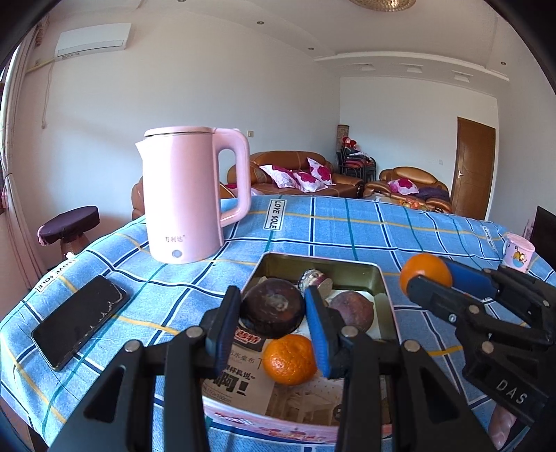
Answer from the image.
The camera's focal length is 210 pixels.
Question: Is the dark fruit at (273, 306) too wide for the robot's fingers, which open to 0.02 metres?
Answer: Yes.

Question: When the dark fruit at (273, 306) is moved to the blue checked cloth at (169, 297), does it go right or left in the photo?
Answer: Left.

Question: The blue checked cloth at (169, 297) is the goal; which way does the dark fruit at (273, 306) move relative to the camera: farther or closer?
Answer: Farther.

